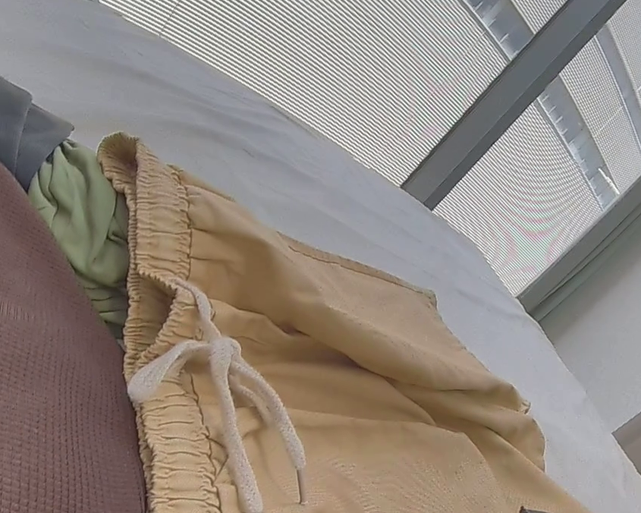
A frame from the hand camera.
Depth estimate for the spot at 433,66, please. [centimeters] 133.3 centimeters from the camera.
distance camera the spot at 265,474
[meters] Its depth is about 0.170 meters.
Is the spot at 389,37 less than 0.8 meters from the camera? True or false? False.
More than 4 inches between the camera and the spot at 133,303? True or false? True.
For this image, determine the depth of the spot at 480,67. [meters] Roughly 1.384 meters.
